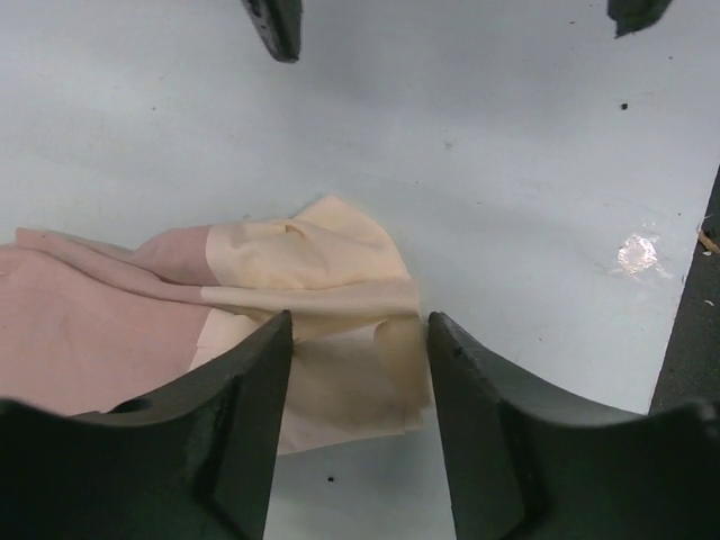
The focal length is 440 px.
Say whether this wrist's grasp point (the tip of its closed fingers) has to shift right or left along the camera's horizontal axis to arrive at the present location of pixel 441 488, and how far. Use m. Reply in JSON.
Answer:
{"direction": "right", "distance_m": 0.028}

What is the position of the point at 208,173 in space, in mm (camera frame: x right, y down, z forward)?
(-65, -42, 185)

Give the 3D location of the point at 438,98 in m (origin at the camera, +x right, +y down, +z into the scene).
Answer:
(0.028, -0.066, 0.164)

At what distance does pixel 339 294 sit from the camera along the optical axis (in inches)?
5.85

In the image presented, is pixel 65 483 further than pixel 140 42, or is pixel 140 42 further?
pixel 140 42

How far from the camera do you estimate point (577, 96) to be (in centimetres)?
15.2

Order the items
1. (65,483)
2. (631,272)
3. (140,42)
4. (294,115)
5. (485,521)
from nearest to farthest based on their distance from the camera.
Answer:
(65,483)
(485,521)
(631,272)
(294,115)
(140,42)

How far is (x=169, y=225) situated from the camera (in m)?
0.186

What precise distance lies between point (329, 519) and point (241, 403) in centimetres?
8.3

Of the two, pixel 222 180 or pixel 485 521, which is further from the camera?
pixel 222 180

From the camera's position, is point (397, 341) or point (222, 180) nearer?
point (397, 341)

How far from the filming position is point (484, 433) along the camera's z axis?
9.1 cm

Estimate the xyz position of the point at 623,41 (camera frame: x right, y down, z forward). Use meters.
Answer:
(0.090, -0.080, 0.150)

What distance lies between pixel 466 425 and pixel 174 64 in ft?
0.636

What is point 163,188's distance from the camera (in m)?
0.190

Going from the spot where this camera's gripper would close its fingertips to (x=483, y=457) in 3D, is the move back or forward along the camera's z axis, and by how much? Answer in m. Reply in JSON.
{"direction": "back", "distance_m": 0.057}

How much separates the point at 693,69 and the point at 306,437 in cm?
18.0

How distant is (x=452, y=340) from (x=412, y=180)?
67 mm

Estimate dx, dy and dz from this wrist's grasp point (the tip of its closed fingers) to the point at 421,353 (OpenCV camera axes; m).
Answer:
(0.022, 0.010, 0.003)

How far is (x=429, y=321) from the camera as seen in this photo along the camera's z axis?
153mm

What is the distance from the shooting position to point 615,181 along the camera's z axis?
146mm

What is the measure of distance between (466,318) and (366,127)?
0.082 meters

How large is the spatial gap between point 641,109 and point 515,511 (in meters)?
0.138

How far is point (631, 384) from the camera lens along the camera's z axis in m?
0.138

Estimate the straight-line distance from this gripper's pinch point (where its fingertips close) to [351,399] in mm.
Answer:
26

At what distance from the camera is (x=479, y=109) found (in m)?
0.160

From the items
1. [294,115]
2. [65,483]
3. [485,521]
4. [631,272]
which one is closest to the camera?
[65,483]
